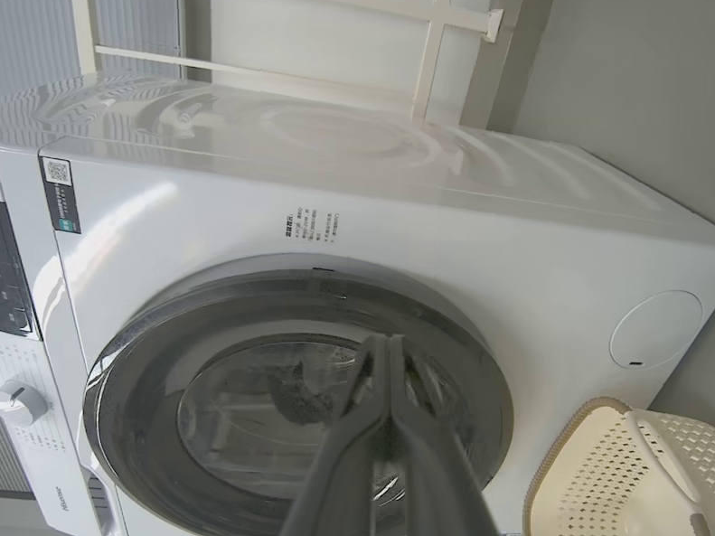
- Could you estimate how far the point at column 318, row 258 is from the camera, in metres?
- Roughly 0.395 meters
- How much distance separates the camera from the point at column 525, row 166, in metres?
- Roughly 0.531 meters
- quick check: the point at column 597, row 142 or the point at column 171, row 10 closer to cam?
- The point at column 597, row 142
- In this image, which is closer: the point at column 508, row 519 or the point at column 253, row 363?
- The point at column 253, row 363
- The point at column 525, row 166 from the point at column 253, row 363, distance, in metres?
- Roughly 0.391 meters
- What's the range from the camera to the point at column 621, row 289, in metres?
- Roughly 0.425 meters
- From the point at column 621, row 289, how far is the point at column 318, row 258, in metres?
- Roughly 0.300 meters
